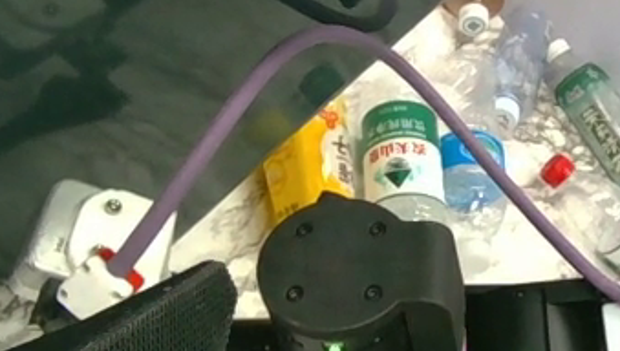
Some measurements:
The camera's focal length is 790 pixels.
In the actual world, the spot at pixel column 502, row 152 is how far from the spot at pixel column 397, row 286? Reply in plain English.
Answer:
~17.3 in
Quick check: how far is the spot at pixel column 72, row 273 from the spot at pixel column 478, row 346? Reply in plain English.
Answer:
I get 6.3 in.
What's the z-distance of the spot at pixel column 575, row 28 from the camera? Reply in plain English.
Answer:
Roughly 35.0 in.
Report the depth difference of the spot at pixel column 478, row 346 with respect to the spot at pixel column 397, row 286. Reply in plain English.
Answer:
2.3 in.
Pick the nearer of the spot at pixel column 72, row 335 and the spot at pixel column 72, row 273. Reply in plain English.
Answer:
I'd say the spot at pixel column 72, row 335.
